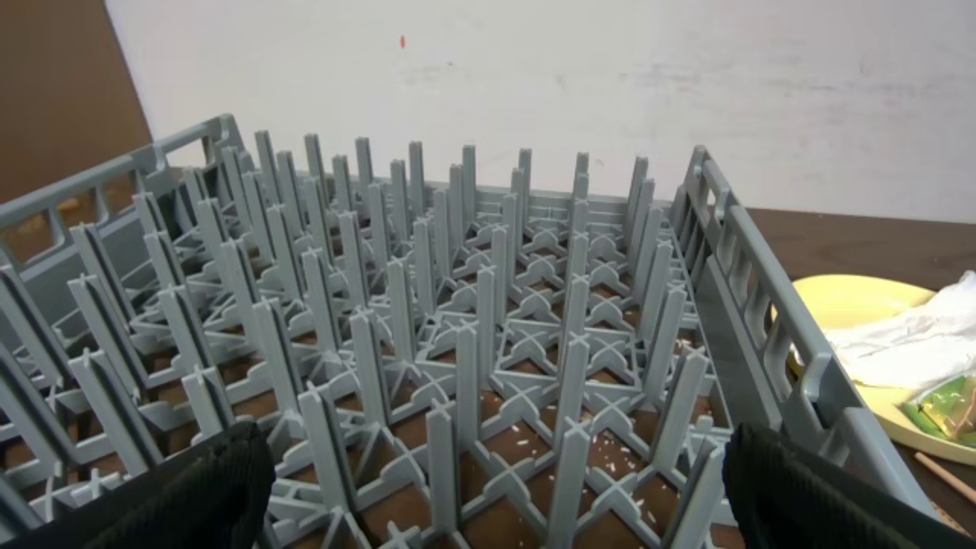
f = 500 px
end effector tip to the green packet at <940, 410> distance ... 348 millimeters.
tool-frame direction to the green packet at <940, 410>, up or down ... Down.
